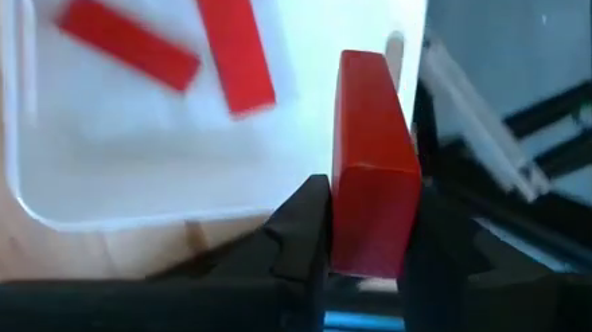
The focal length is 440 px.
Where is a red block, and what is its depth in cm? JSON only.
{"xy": [92, 22], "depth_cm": 24.1}
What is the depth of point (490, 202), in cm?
31.2
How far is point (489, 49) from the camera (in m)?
1.177
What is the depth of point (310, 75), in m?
0.315
